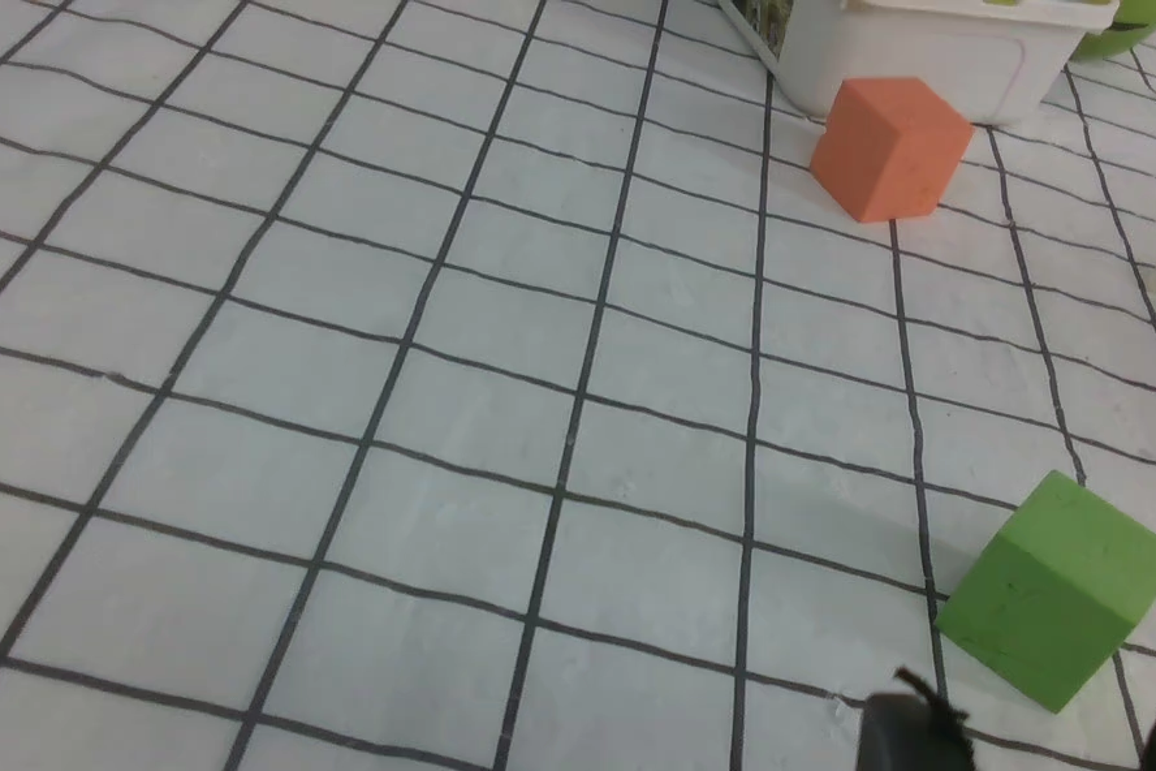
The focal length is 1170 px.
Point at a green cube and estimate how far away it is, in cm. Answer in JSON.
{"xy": [1053, 597], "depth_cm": 25.7}
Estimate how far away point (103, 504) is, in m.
0.258
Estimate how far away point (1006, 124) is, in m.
0.500
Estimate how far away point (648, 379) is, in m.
0.328
